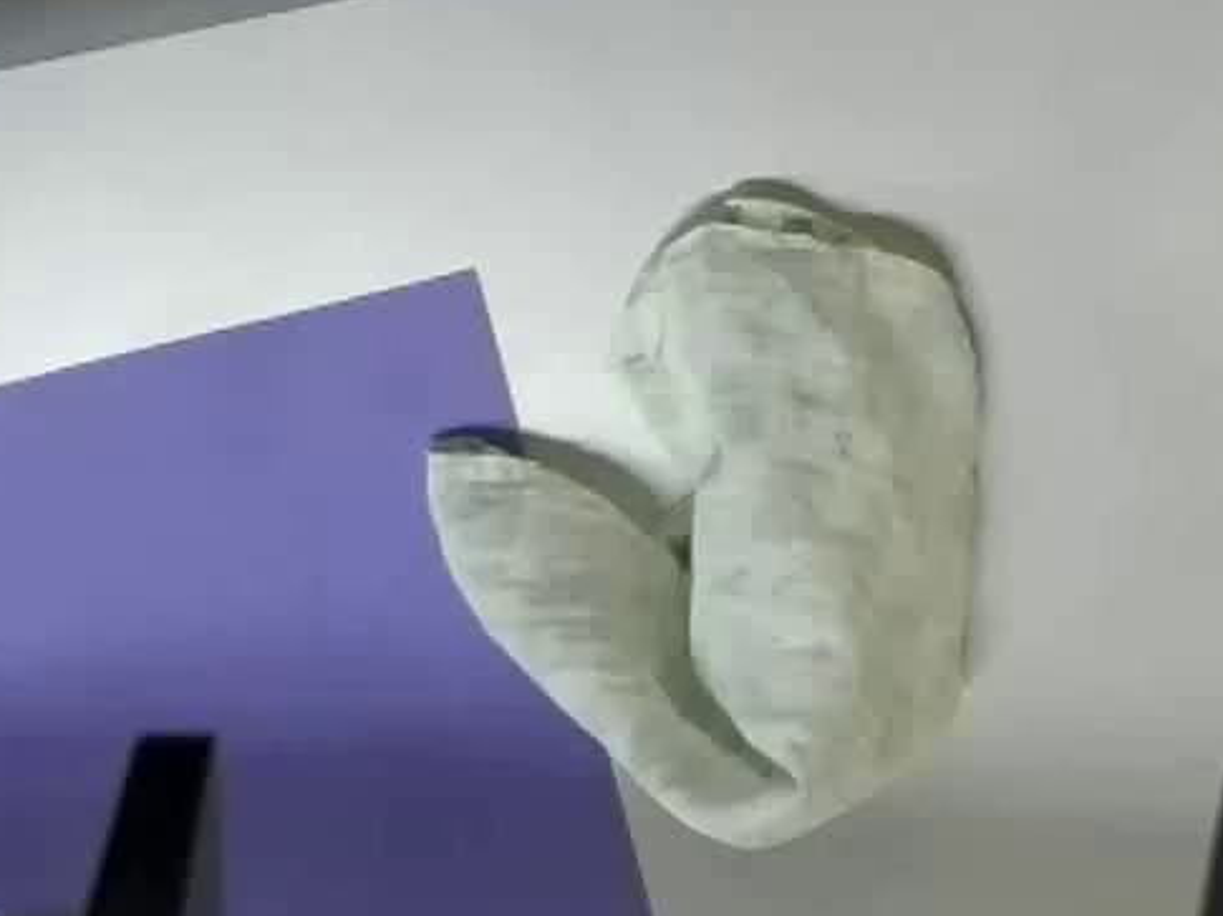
- If I'm looking through this camera, how far away is the white cloth?
- approximately 52.6 cm
- Set the gripper width for the white cloth: how wide is it?
- approximately 16.5 cm
